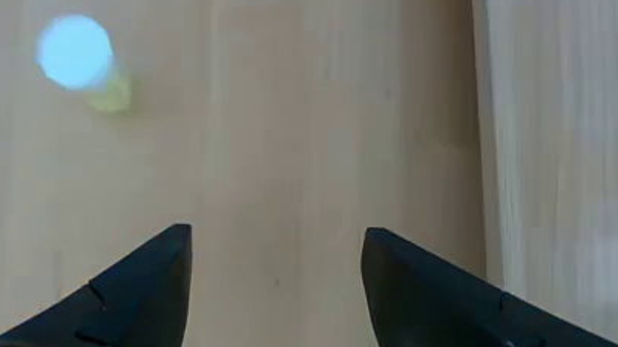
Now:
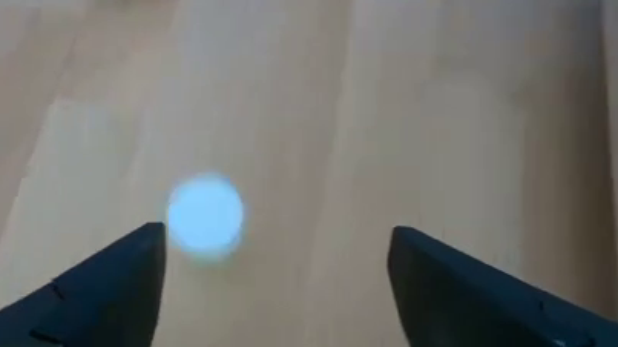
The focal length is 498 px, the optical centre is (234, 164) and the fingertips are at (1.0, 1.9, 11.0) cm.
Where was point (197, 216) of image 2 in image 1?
[74, 59]
